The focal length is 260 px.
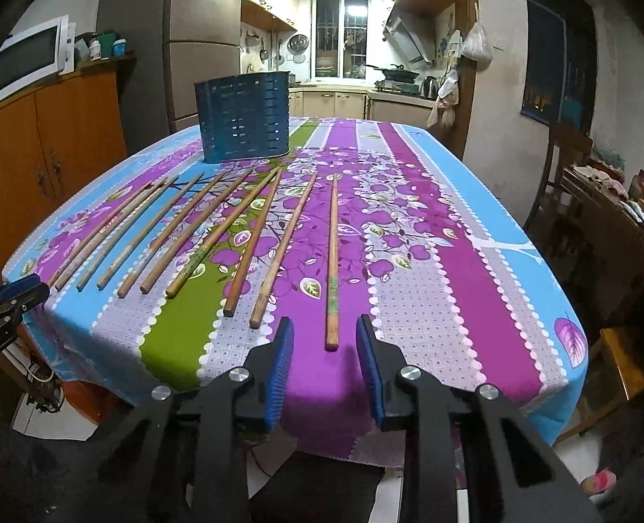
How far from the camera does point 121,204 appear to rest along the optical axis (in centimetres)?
28.4

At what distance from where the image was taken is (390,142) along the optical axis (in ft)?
1.61

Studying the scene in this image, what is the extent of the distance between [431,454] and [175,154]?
23.45 inches

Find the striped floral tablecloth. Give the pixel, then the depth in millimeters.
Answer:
(430, 279), 181 millimeters

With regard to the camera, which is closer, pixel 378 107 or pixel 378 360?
pixel 378 360

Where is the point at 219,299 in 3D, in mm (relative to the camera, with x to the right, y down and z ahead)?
(-69, 25, 164)

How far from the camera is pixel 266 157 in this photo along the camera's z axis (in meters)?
0.38

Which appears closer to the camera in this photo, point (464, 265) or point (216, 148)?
point (464, 265)

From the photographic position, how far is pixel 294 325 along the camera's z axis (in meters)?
0.15

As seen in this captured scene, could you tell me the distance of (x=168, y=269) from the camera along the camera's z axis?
186mm

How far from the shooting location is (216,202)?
0.26 metres

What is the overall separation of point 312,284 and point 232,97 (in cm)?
31.8

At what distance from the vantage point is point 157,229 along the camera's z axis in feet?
0.76

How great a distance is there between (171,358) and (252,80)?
1.183ft

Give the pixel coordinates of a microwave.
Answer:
(30, 59)

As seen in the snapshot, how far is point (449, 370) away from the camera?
0.12m

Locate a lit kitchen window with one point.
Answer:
[343, 36]

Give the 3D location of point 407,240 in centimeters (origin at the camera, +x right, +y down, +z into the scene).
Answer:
(7.5, -1.9, 21.9)

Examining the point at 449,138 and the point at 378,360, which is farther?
the point at 449,138

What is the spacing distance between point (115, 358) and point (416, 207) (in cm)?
30.2
